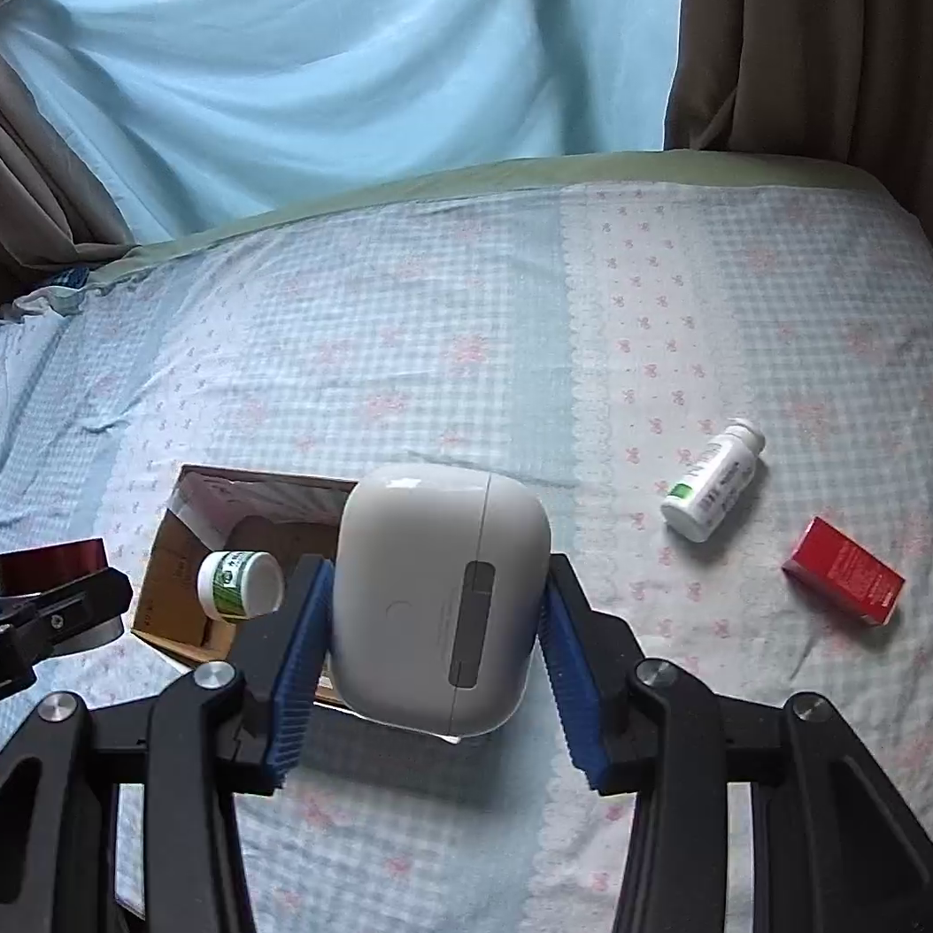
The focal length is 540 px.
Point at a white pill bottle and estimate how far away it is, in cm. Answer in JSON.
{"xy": [713, 483], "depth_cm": 37.7}
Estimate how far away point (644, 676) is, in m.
0.07
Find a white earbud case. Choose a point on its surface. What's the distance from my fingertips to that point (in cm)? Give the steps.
Where the fingertips would meet: at (434, 584), depth ≈ 12.9 cm
White earbud case: at (443, 594), depth ≈ 9.5 cm
Forward = object depth - fingertip depth = 9.5 - 12.9 = -3.4 cm
Right of the fingertips ≈ 0.1 cm
Down from the fingertips ≈ -0.8 cm
Distance = √(forward² + right² + down²) = √((-3.4)² + 0.1² + (-0.8)²) = 3.5 cm
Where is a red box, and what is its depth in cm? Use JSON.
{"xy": [845, 572], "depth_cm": 30.8}
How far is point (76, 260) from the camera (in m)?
0.99
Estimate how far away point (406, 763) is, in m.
0.38
